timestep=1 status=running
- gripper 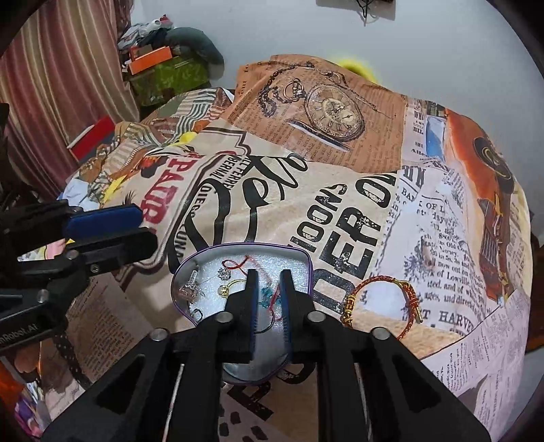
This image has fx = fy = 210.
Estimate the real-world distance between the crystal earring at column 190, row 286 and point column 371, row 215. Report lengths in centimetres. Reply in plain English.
They're about 16.9 cm apart.

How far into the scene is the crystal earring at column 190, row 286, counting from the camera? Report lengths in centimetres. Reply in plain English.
It's 14.5 cm away.

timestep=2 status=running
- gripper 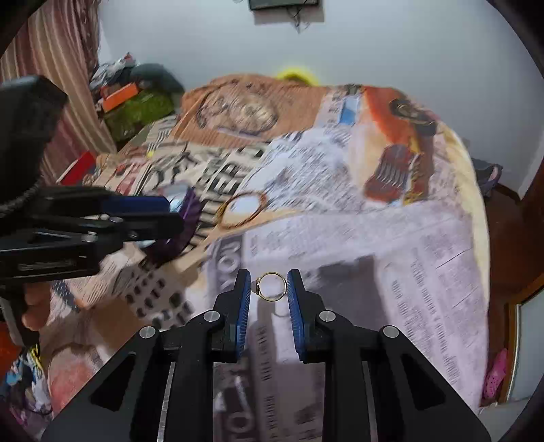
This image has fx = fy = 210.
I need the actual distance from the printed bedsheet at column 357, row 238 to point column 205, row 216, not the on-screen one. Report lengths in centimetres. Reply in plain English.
Roughly 17.4 cm in a straight line.

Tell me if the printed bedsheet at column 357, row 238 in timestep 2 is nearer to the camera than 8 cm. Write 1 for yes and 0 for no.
0

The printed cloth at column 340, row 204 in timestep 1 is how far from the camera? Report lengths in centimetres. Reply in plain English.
Its depth is about 18.8 cm.

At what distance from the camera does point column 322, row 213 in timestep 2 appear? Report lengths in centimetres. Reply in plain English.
Approximately 19.5 cm.

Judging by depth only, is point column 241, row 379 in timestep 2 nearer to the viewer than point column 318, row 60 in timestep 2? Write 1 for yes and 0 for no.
1

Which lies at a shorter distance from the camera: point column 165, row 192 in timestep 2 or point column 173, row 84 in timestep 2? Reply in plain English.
Point column 165, row 192 in timestep 2 is closest.

